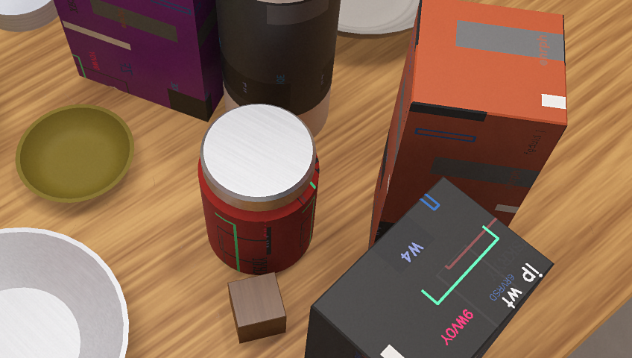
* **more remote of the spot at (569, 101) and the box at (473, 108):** the spot at (569, 101)
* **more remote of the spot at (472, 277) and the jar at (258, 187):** the jar at (258, 187)
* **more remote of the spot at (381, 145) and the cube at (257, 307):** the spot at (381, 145)
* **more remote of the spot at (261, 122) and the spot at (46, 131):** the spot at (46, 131)
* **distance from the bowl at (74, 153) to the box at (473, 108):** 30.9 centimeters
